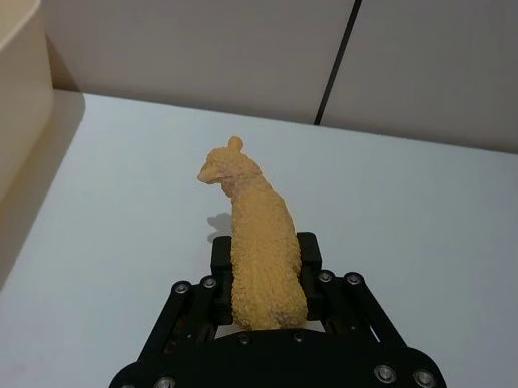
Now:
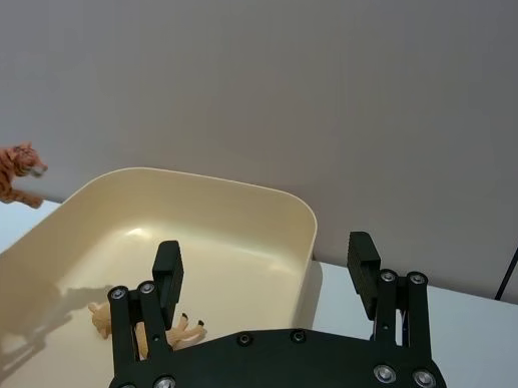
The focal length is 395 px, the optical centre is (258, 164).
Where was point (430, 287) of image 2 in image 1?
[235, 116]
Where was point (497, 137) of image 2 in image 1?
out of view
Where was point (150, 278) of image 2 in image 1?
out of view
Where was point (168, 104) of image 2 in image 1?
out of view
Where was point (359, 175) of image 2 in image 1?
out of view
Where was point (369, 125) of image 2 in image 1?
out of view
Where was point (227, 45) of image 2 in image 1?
out of view
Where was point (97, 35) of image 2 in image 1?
out of view
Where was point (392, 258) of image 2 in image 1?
[185, 81]
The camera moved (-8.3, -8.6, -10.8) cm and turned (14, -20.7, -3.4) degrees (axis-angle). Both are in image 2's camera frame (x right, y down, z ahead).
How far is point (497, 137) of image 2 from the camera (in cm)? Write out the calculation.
Match in image 1: out of view, so can't triangulate
Estimated depth ≈ 31.7 cm
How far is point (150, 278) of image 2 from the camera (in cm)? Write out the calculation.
Match in image 1: out of view, so can't triangulate
Estimated depth ≈ 40.2 cm
